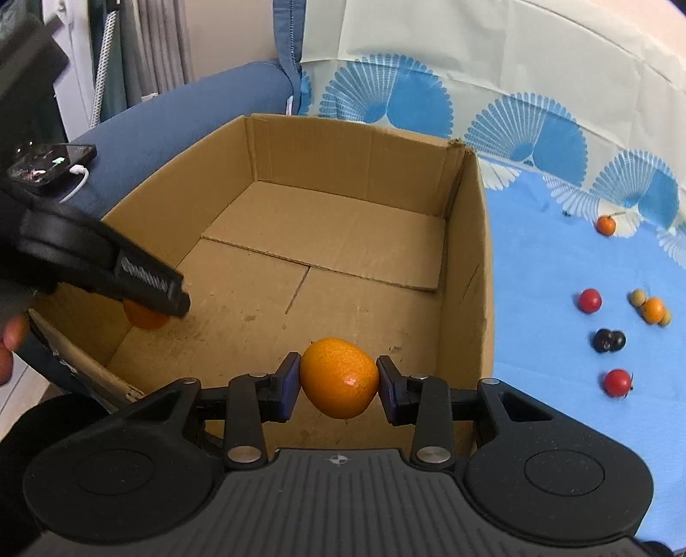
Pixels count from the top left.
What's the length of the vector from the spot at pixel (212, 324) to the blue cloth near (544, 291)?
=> roughly 36.7cm
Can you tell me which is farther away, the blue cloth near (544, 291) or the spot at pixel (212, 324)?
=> the blue cloth near (544, 291)
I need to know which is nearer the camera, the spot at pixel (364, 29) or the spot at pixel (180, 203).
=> the spot at pixel (180, 203)
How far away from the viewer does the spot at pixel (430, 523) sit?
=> roughly 3.8cm
